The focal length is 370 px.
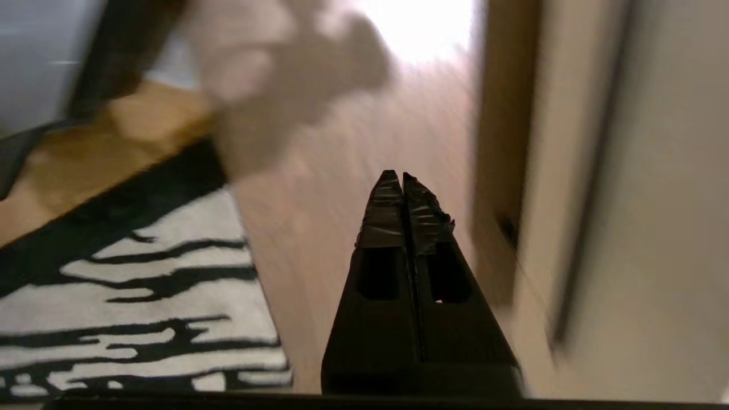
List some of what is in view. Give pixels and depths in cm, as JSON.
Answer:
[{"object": "striped rug", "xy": [143, 296], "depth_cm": 69.0}]

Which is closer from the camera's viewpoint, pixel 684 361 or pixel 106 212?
pixel 684 361

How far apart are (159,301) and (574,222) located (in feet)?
2.301

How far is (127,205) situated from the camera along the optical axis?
23.69 inches

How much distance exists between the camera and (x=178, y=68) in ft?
1.672

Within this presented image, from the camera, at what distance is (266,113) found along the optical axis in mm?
548

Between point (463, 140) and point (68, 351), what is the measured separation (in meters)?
0.883

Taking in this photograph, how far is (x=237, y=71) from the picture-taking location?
0.518m

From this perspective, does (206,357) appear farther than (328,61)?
Yes

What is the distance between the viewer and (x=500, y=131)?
574 millimetres

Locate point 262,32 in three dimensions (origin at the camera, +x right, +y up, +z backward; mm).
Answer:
(-141, 241, -504)

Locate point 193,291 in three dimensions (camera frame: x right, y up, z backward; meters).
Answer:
(-0.320, -0.157, -0.683)

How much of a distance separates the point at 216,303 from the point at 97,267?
21.7 centimetres

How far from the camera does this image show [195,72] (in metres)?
0.513

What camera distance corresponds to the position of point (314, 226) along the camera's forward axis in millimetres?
637

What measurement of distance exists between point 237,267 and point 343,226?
20.7 cm

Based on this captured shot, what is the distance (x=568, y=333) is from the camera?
37.6 cm

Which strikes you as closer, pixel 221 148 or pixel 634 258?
pixel 634 258
